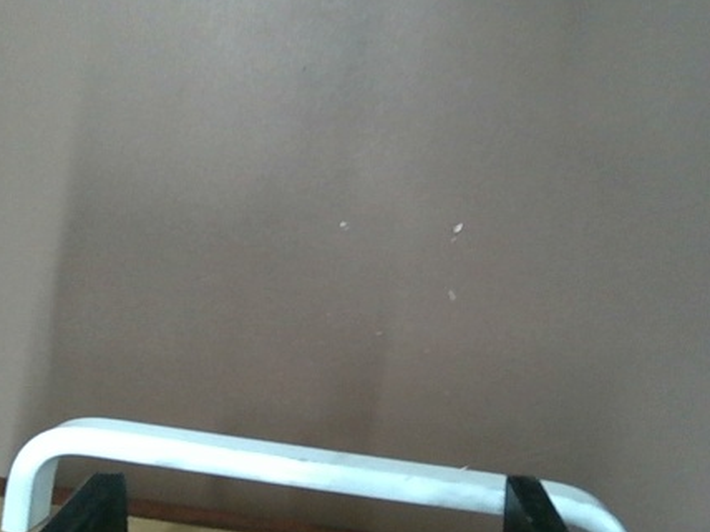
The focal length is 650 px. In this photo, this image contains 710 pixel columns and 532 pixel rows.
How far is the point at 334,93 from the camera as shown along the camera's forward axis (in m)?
0.308

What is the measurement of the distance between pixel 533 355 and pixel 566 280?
0.040 metres

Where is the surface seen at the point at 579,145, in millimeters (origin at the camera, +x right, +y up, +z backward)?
(107, 58, -305)

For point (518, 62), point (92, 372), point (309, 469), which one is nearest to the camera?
point (309, 469)

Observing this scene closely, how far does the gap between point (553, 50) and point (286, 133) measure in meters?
0.132

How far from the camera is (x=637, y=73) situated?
301mm

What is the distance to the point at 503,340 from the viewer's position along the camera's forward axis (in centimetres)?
31.5

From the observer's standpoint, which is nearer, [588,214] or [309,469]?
[309,469]

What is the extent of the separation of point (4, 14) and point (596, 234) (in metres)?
0.307

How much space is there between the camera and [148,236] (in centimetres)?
31.8

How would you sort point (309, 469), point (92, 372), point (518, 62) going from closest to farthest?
point (309, 469)
point (518, 62)
point (92, 372)

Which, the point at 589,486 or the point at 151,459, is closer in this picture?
the point at 151,459

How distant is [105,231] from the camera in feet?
1.047

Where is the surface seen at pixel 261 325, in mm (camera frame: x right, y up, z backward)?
(-46, -30, -320)

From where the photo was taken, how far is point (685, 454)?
1.037ft

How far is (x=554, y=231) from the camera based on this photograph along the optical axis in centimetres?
30.9

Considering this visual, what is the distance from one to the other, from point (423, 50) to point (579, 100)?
7.8cm

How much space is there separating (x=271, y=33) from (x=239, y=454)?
0.684 ft

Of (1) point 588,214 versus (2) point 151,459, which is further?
(1) point 588,214

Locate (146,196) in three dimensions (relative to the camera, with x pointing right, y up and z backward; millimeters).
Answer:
(-103, 34, -317)

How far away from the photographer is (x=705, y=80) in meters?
0.300

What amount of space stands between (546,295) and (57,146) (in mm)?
251

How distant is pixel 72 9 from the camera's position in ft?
1.018
